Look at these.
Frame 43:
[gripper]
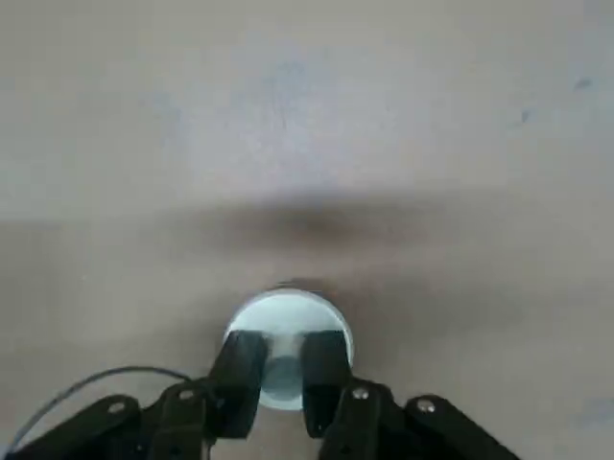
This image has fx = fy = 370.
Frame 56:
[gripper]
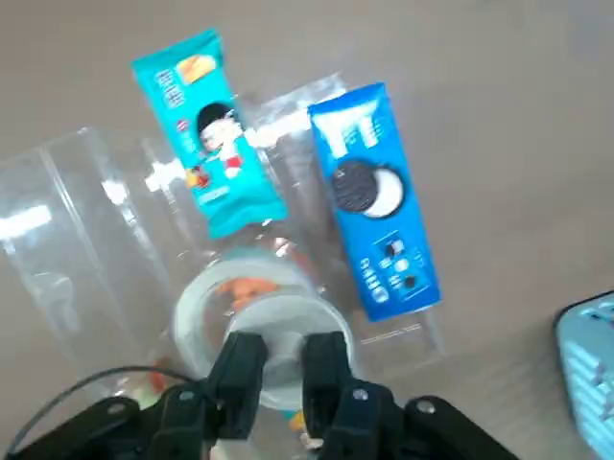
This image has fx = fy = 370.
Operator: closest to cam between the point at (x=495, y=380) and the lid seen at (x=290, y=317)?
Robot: Of the point at (x=495, y=380) and the lid seen at (x=290, y=317), the shallower in depth is the lid seen at (x=290, y=317).
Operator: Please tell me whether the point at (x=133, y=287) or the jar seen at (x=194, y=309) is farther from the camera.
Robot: Of the pair the point at (x=133, y=287) and the jar seen at (x=194, y=309), the one farther out is the point at (x=133, y=287).
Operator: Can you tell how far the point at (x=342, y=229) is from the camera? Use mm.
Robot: Measured from the camera, the point at (x=342, y=229) is 282 mm away.
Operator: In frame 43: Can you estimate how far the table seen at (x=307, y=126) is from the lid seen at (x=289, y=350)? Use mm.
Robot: Measured point to point, the lid seen at (x=289, y=350) and the table seen at (x=307, y=126) are 112 mm apart.
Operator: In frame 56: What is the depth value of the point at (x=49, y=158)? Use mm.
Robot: From the look of it, the point at (x=49, y=158) is 344 mm from the camera.
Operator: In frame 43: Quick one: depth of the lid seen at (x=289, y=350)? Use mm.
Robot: From where the picture was taken, the lid seen at (x=289, y=350) is about 156 mm away.
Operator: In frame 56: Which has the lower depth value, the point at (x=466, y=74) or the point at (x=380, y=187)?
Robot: Of the point at (x=466, y=74) and the point at (x=380, y=187), nearest the camera position is the point at (x=380, y=187).
